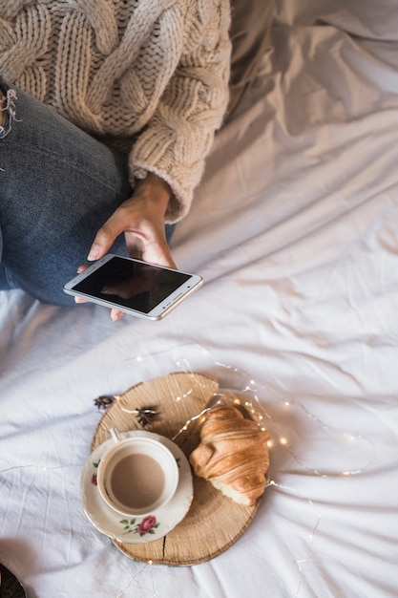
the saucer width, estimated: 13.0 centimetres
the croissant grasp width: 9.6 centimetres
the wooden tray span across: 22.6 centimetres
